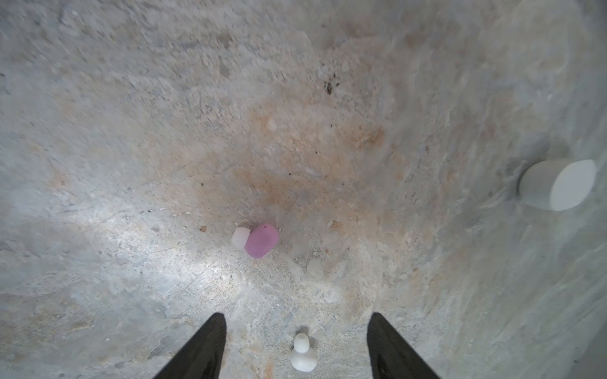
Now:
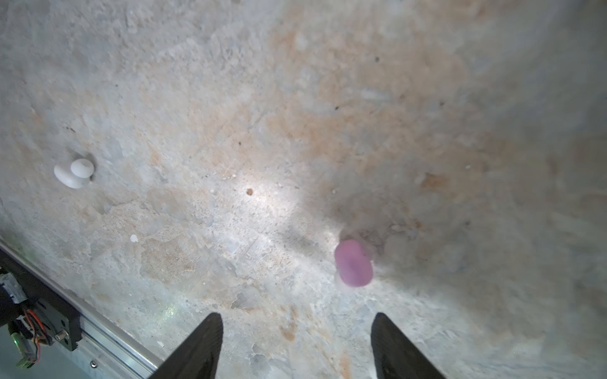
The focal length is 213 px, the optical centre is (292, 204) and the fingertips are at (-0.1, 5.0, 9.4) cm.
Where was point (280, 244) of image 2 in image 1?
[227, 275]
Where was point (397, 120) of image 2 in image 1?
[322, 188]
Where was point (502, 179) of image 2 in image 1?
[362, 225]
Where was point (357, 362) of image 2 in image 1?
[278, 363]
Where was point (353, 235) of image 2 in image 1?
[289, 260]
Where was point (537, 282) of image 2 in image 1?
[372, 276]
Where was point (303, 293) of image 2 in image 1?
[242, 316]
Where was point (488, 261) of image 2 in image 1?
[355, 268]
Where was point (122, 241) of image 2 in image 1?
out of view
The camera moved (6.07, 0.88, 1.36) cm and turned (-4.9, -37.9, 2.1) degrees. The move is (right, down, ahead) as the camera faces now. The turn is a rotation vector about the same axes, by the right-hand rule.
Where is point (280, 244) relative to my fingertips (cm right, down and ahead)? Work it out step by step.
Same point in image 1: (227, 275)
Lens distortion: small
Without the rotation = (227, 275) rotated by (4.9, 37.9, -2.1) degrees = (376, 256)
Shift in x = 376 − 280 = 96 px
Pixels from centre = 376 − 292 = 84 px
Depth = (focal length × move right − pixels from centre × move ahead) ÷ shift = (213 × 6.07 − 84 × 1.36) ÷ 96 = (1292.91 − 114.24) ÷ 96 = 1178.67 ÷ 96 = 12.3 cm
Right of the camera = (x − centre x) × depth ÷ focal length = (280 − 292) × 12.3 ÷ 213 = -0.7 cm
Down from the camera = (y − centre y) × depth ÷ focal length = (244 − 204) × 12.3 ÷ 213 = 2.3 cm
Offset = (right, down, depth) − fingertips = (-0.7, 2.3, 12.3) − (-0.1, 5.0, 9.4) = (-0.6, -2.7, 2.9) cm
Between the fingers? no
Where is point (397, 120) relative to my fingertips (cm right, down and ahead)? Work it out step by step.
Same point in image 1: (322, 188)
Lens distortion: small
Without the rotation = (322, 188) rotated by (4.9, 37.9, -2.1) degrees = (512, 153)
Shift in x = 512 − 397 = 115 px
Pixels from centre = 512 − 292 = 220 px
Depth = (focal length × move right − pixels from centre × move ahead) ÷ shift = (213 × 6.07 − 220 × 1.36) ÷ 115 = (1292.91 − 299.2) ÷ 115 = 993.71 ÷ 115 = 8.6 cm
Right of the camera ≈ 4.3 cm
Down from the camera ≈ -3.2 cm
Offset = (right, down, depth) − fingertips = (4.3, -3.2, 8.6) − (-0.1, 5.0, 9.4) = (4.4, -8.2, -0.8) cm
Between the fingers? no
